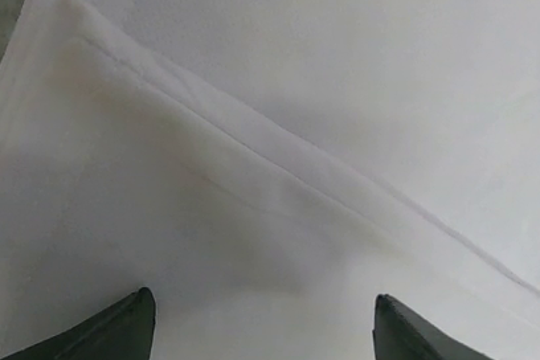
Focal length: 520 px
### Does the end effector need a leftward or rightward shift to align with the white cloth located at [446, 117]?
Right

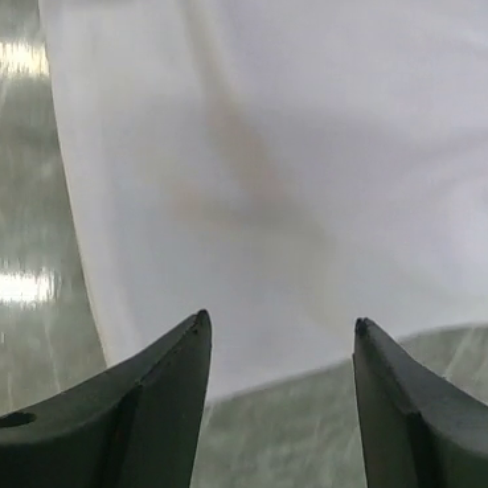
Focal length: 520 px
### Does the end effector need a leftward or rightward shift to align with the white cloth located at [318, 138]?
Right

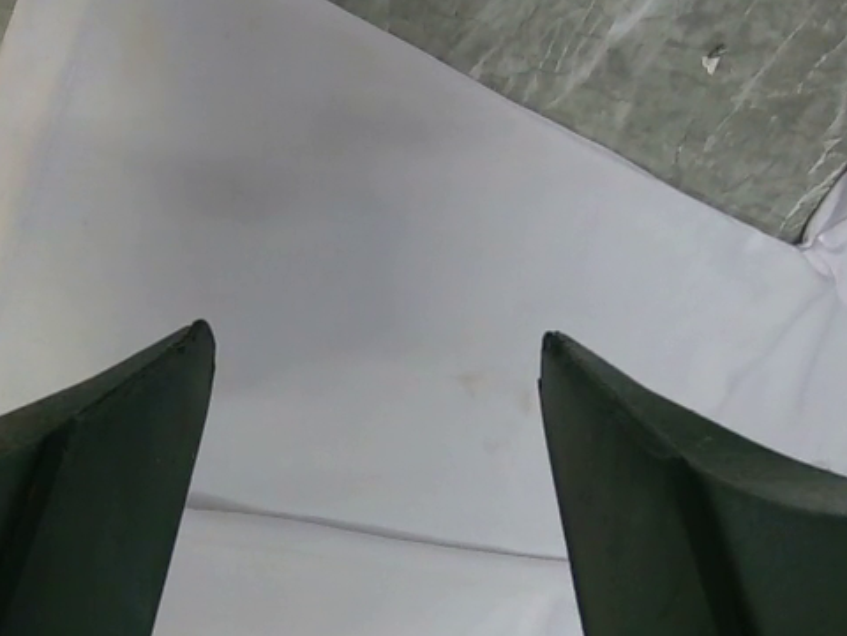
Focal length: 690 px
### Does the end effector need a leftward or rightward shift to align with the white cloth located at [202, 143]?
Left

